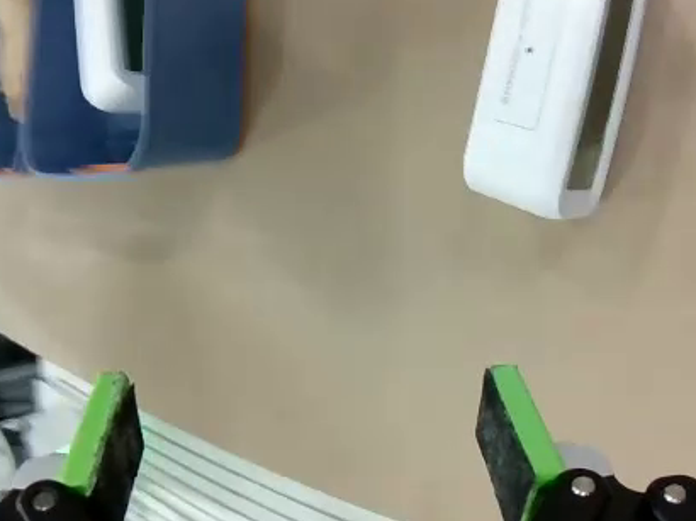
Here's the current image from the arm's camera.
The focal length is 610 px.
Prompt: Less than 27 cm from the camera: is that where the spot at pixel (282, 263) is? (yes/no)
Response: No

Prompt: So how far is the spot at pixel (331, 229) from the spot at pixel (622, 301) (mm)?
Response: About 195 mm

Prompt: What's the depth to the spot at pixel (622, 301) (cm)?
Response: About 30.0 cm

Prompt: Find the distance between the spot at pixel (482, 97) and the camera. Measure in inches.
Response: About 10.2 in

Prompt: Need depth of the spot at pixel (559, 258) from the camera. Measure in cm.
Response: About 31.9 cm

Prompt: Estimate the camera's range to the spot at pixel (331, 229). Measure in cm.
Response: About 41.1 cm

